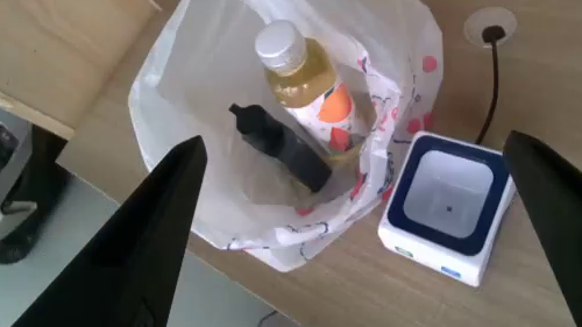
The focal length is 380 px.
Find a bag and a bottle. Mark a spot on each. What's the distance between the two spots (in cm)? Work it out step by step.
Bag: at (367, 20), depth ≈ 36.3 cm
Bottle: at (307, 86), depth ≈ 33.1 cm
Offset in the image plane ≈ 8.9 cm
Depth offset = 36.3 - 33.1 = 3.2 cm
Total distance = sqrt(offset in the image plane^2 + depth offset^2) = sqrt(8.9^2 + 3.2^2) = 9.5 cm
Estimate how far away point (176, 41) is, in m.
0.401
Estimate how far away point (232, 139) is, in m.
0.470
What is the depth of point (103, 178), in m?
0.583
